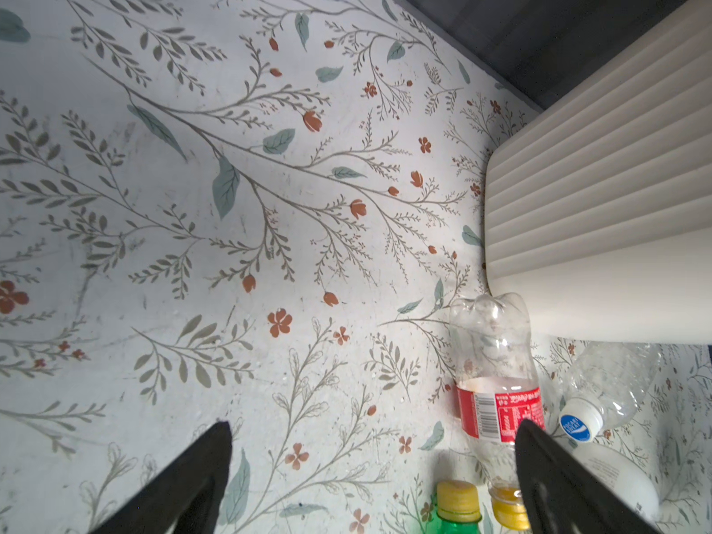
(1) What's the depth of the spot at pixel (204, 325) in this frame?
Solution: roughly 18.3 centimeters
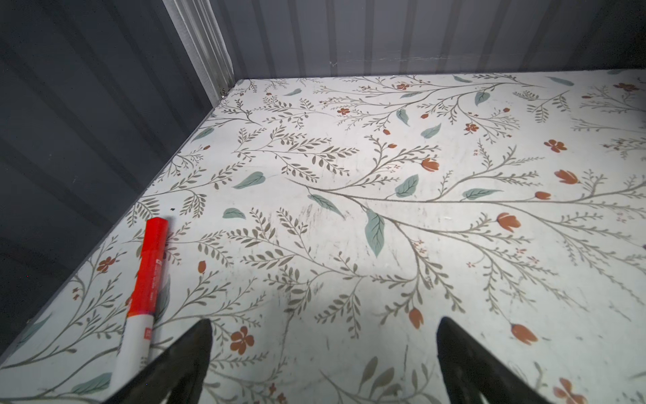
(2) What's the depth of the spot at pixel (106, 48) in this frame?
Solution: roughly 25.8 centimeters
